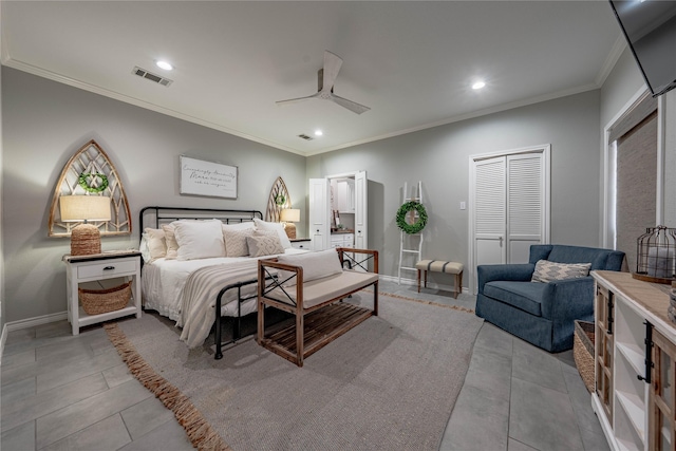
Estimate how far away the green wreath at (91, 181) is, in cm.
285.4
